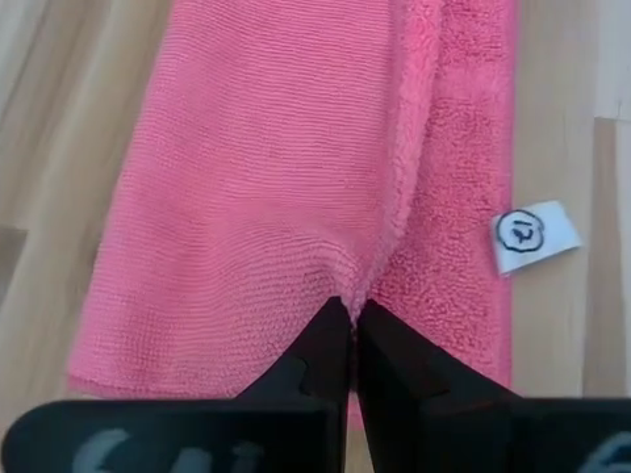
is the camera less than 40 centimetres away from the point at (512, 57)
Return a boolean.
True

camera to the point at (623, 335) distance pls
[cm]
15.4

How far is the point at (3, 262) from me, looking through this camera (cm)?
17.5

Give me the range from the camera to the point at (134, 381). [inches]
5.6

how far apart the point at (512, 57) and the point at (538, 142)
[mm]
37

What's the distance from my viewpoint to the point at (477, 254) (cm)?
15.4

